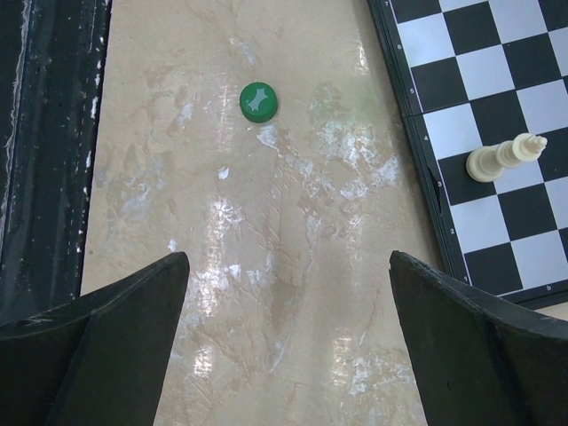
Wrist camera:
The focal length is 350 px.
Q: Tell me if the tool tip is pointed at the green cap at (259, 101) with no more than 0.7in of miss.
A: no
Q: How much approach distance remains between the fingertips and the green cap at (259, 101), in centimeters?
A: 16.0cm
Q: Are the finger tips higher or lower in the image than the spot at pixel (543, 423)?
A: higher
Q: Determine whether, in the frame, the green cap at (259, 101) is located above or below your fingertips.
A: above
